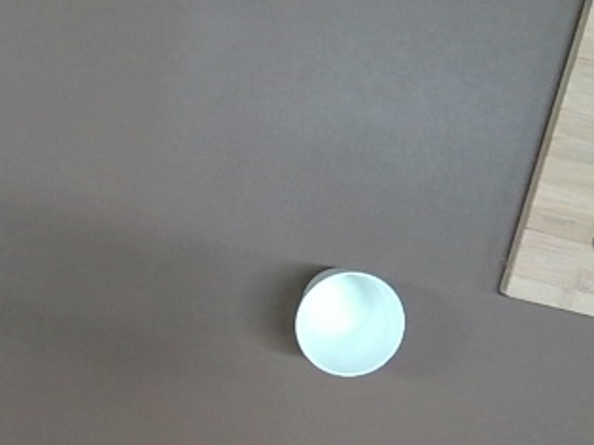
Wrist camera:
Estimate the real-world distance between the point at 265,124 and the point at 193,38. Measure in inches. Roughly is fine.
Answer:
3 inches.
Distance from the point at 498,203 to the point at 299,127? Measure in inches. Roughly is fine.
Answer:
7 inches.
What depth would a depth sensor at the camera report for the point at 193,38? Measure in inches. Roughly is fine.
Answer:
23 inches.
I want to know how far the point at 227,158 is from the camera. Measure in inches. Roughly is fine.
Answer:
23 inches.
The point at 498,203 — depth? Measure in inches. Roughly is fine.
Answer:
24 inches.
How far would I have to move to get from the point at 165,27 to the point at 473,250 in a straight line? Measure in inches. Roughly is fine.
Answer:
12 inches.
